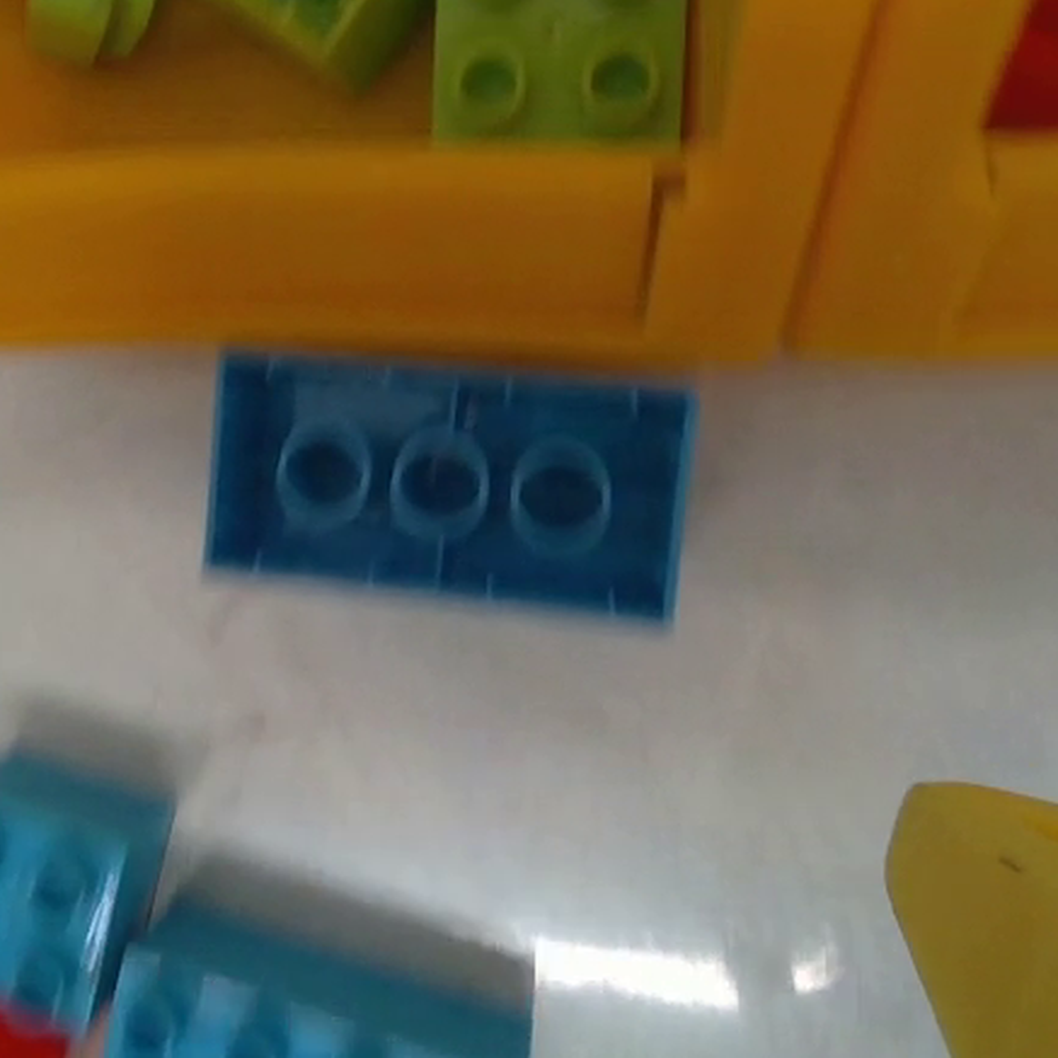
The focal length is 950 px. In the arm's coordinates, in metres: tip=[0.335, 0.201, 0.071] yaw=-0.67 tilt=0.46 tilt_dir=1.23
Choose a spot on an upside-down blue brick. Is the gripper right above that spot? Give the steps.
Upside-down blue brick: at (451, 487)
Spot straight below the gripper: (470, 689)
Error right in the picture ≈ 0.000 m
Error up in the picture ≈ 0.033 m
Picture right, in the arm's axes = (cos(yaw), sin(yaw)) = (cos(-0.67), sin(-0.67)) = (0.784, -0.621)
Picture up, in the arm's axes = (-sin(yaw), cos(yaw)) = (0.621, 0.784)
Move = error right * picture right + error up * picture up = 0.000 * (0.784, -0.621) + 0.033 * (0.621, 0.784) = (0.020, 0.026) m
Goal = tip + move = (0.335, 0.201) + (0.020, 0.026) = (0.355, 0.227) m
Length of the move = sqrt(0.020^2 + 0.026^2) = 0.033 m
Lined up (within 0.02 m)? 0.033 >= 0.02, so no
